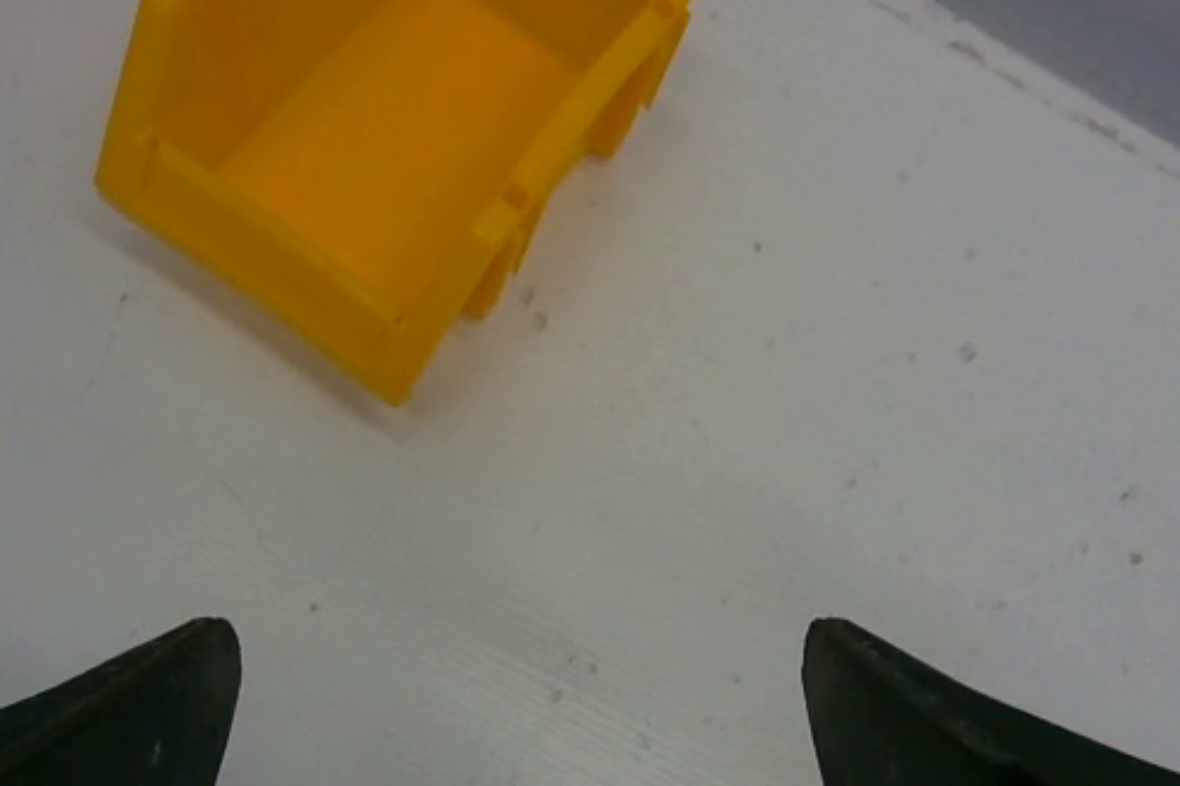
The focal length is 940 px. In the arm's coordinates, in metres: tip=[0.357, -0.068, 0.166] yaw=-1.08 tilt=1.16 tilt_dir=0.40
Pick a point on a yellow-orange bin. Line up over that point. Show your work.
Yellow-orange bin: pixel (346, 124)
Where the gripper would land: (429, 759)
Gap right in the picture ≈ -0.042 m
Gap up in the picture ≈ 0.230 m
Picture right, in the arm's axes = (cos(yaw), sin(yaw)) = (cos(-1.08), sin(-1.08)) = (0.471, -0.882)
Picture up, in the arm's axes = (-sin(yaw), cos(yaw)) = (0.882, 0.471)
Move = gap right × picture right + gap up × picture up = -0.042 × (0.471, -0.882) + 0.230 × (0.882, 0.471) = (0.183, 0.145) m
Target = tip + move = (0.357, -0.068) + (0.183, 0.145) = (0.540, 0.077) m
Distance to move = √(0.183² + 0.145²) = 0.233 m
Lined up already (within 0.02 m)? 0.233 ≥ 0.02, so no
